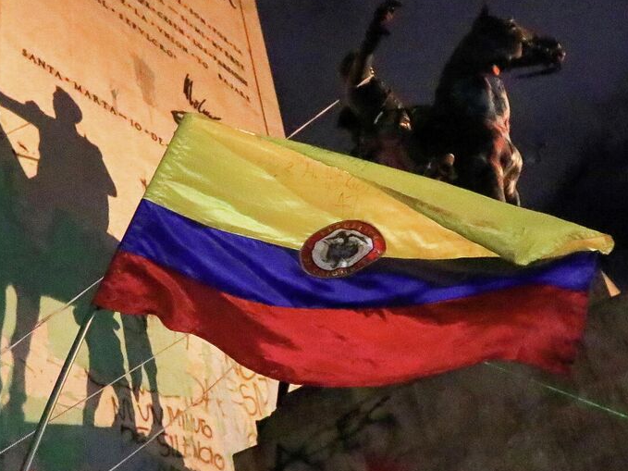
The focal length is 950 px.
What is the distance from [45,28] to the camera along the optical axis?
10.1 meters

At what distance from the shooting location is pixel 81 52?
10.5 m

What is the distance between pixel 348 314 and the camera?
634 cm

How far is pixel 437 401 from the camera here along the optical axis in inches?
279

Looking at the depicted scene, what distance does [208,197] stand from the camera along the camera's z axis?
21.8ft

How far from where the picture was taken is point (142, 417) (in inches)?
328

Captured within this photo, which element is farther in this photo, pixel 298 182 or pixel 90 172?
pixel 90 172

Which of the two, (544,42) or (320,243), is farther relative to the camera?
(544,42)

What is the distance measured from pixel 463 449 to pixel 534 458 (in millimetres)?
506

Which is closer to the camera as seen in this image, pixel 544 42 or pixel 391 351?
pixel 391 351

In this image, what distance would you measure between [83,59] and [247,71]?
14.7 ft

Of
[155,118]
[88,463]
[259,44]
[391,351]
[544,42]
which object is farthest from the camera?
[259,44]

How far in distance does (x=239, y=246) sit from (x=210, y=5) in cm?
918

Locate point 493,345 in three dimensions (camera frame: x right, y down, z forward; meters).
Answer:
(1.08, 0.68, 6.16)

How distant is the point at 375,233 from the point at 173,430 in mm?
3214

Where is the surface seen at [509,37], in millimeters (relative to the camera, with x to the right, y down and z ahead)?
(1715, -1776, 8889)

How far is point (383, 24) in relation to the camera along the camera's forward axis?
8877 mm

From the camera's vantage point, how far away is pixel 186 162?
6.78 m

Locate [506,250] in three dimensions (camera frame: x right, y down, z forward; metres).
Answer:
(1.17, 0.09, 6.17)

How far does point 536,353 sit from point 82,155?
5.25 metres

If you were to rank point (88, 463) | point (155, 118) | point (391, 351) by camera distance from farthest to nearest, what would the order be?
1. point (155, 118)
2. point (88, 463)
3. point (391, 351)

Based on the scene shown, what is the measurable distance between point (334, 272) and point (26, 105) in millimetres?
4315

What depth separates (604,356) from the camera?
6.59 m
